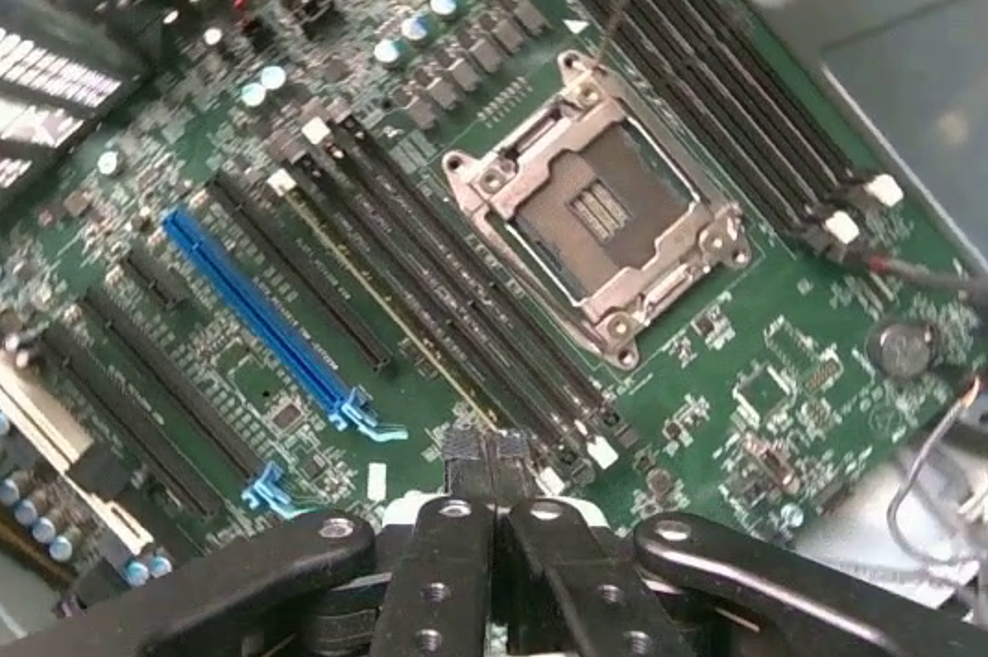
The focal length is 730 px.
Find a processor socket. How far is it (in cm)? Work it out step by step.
Pixel: (591, 200)
Endpoints: (522, 124), (678, 296)
Size in the image = sqrt((678 - 522)^2 + (296 - 124)^2) = 232 px
Actual size: about 8.5 cm
Distance from the camera = focal length * actual size / size in the image = 730 * 8.5 / 232 = 26.7 cm
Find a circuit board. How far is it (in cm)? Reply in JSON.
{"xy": [747, 403], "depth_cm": 27.3}
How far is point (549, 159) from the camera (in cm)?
26.3
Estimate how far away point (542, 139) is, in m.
0.263
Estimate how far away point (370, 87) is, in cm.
26.6
